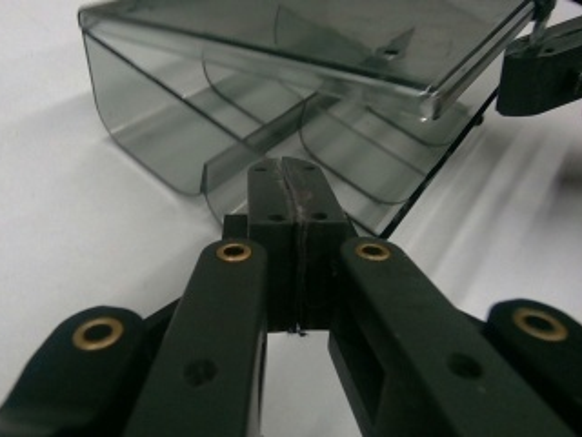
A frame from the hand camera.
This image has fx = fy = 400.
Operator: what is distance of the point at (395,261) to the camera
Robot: Depth: 0.076 metres.
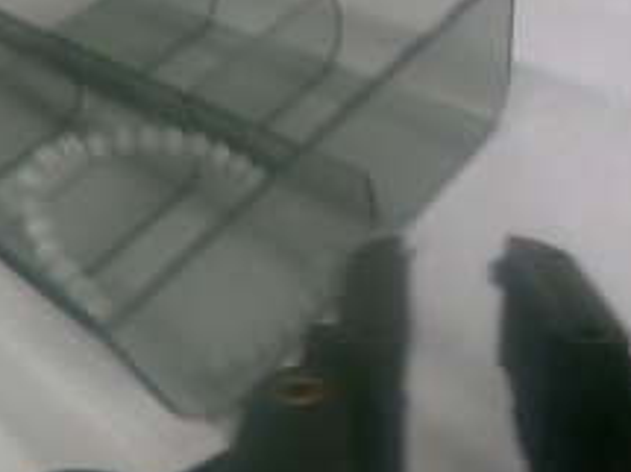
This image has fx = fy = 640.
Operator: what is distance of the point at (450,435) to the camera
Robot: Depth: 0.121 metres.
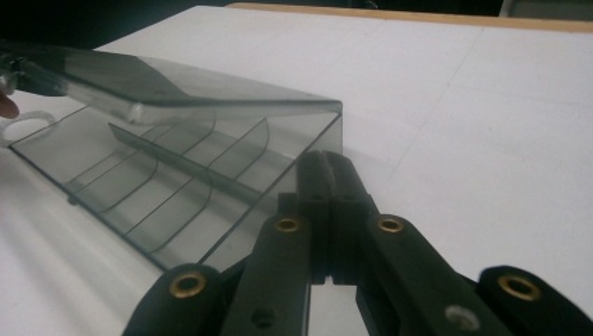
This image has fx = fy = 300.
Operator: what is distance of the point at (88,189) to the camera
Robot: Depth: 0.221 metres.
